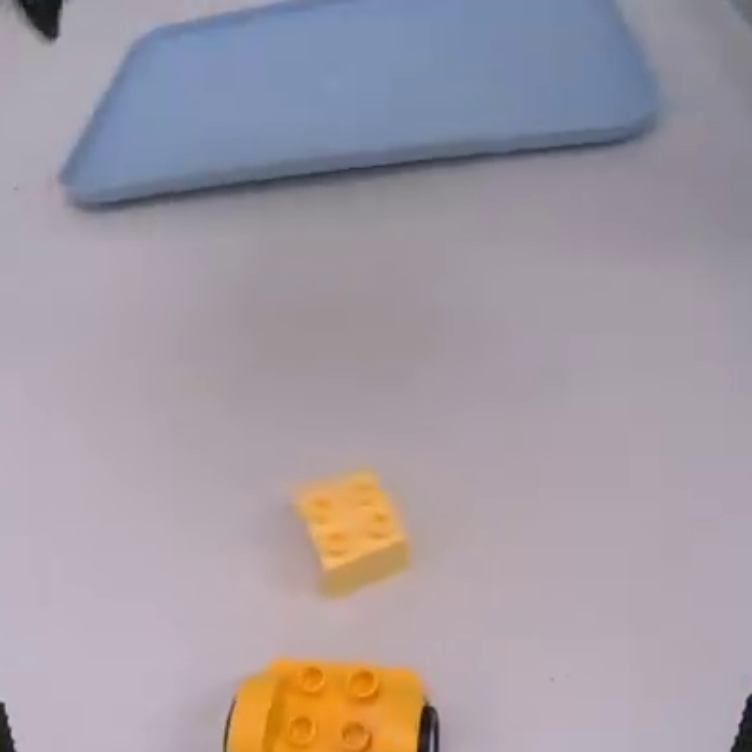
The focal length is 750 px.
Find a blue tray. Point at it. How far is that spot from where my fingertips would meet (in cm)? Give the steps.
Where the fingertips would meet: at (376, 733), depth: about 9.5 cm
Blue tray: at (376, 98), depth: about 50.2 cm
Forward = object depth - fingertip depth = 50.2 - 9.5 = 40.7 cm
Right of the fingertips: about 0.2 cm
Down from the fingertips: about -28.3 cm
Total distance = sqrt(forward^2 + right^2 + down^2) = sqrt(40.7^2 + 0.2^2 + (-28.3)^2) = 49.6 cm
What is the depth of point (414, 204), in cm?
42.8
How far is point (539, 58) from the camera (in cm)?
50.2
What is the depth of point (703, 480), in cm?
28.2
